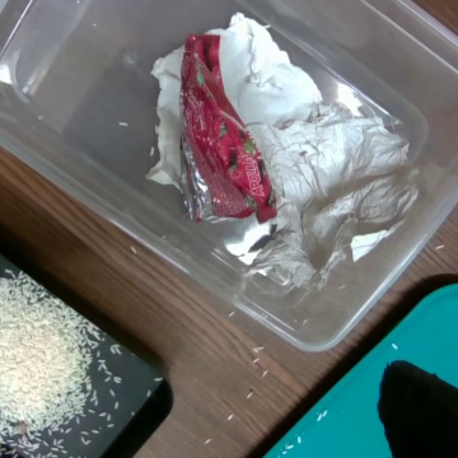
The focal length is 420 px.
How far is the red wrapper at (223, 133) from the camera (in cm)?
27.5
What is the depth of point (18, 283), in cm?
34.0
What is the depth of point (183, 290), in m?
0.342
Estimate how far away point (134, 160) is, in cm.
32.8
